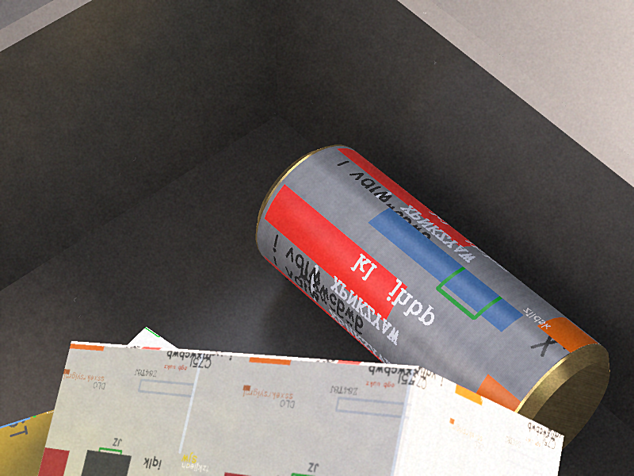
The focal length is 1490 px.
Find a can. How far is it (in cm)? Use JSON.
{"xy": [425, 291], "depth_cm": 50.2}
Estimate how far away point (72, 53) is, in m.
0.52
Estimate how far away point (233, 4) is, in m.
0.56
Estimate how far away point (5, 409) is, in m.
0.55
